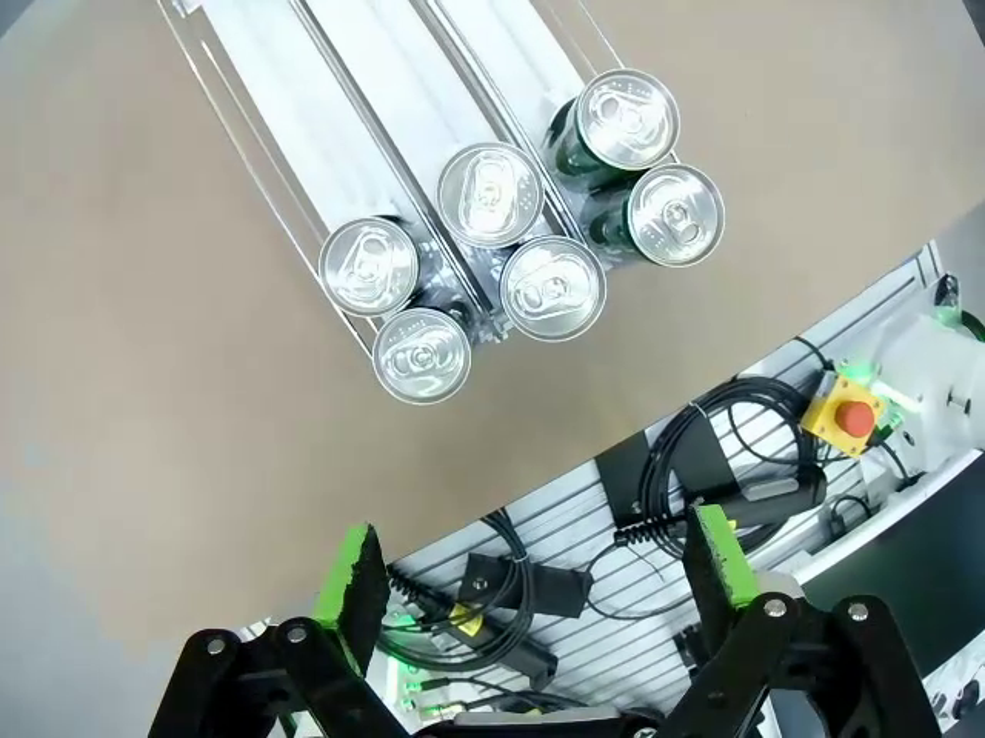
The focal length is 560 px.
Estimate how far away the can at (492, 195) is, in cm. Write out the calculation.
Actual span ≈ 5.0 cm
Opposite edges: (437, 195), (544, 195)
Span in the image = 544 - 437 = 107 px
Depth = focal length × actual span / span in the image = 560 × 5.0 / 107 = 26.2 cm
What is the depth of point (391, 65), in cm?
35.5
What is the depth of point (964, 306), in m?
0.575
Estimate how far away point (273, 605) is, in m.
0.469
